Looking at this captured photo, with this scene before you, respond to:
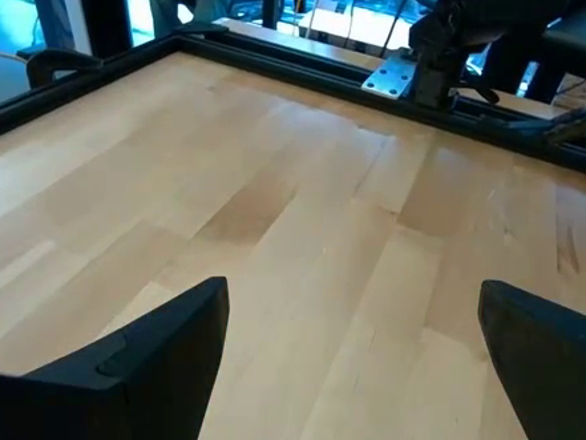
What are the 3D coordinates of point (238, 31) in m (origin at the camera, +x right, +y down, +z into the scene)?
(-0.088, -0.306, 0.701)

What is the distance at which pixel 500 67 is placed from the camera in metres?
0.791

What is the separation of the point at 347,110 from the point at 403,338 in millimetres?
328

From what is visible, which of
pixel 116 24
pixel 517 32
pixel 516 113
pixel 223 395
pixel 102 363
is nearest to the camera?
pixel 102 363

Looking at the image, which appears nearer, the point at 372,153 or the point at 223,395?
the point at 223,395

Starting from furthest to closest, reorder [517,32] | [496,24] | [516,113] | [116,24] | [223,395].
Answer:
1. [116,24]
2. [517,32]
3. [516,113]
4. [496,24]
5. [223,395]

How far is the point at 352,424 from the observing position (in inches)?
9.64

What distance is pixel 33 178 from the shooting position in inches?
15.11

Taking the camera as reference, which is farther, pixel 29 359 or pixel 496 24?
pixel 496 24

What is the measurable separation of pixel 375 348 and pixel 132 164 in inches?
11.05

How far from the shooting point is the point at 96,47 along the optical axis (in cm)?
128.2

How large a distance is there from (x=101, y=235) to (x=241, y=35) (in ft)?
1.434

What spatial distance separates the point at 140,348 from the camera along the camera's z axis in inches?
2.70

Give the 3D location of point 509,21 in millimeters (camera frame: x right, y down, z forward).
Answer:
(233, -213, 454)

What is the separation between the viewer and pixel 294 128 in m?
0.492

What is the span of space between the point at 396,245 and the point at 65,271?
0.256m

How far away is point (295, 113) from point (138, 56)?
23.0 cm

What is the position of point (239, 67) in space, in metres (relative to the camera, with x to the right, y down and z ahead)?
(-0.074, -0.213, 0.602)

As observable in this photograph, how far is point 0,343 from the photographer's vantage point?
0.263 metres

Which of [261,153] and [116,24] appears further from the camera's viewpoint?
[116,24]

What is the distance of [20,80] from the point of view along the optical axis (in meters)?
2.417

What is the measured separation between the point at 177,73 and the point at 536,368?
57.3cm

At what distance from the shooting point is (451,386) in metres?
0.268
